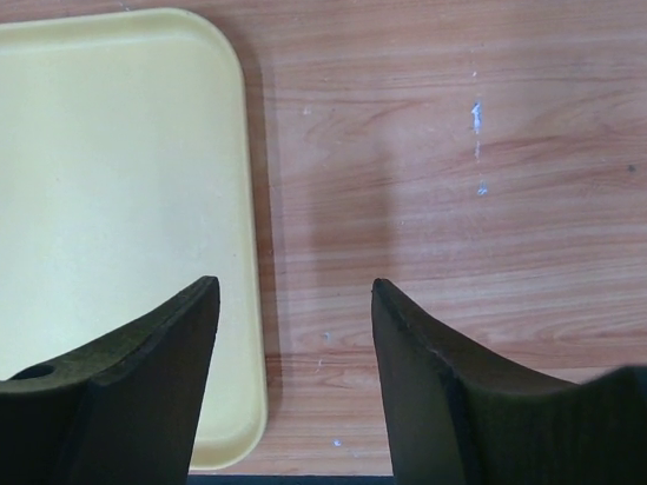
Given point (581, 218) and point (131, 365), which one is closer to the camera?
point (131, 365)

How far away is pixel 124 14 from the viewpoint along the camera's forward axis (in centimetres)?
20.5

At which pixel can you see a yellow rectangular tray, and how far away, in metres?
(83, 175), 0.222 metres

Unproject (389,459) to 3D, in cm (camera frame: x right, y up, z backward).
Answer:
(3.4, -11.1, -23.7)

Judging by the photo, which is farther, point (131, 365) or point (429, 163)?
point (429, 163)

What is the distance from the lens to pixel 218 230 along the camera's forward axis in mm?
221

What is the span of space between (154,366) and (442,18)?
0.605ft

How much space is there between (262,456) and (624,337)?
0.188m

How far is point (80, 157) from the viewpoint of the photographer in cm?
22.0

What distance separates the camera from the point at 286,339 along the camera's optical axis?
0.230 m

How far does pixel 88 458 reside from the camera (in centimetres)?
6.4

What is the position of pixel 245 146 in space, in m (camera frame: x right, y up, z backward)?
(-0.036, 0.045, -0.211)

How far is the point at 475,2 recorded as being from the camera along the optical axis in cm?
19.6

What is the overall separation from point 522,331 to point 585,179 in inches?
2.97

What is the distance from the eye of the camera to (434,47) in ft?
0.657

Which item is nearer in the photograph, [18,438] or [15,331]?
[18,438]

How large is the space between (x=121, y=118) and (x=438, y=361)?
0.195 metres

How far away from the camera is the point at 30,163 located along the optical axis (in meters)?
0.223
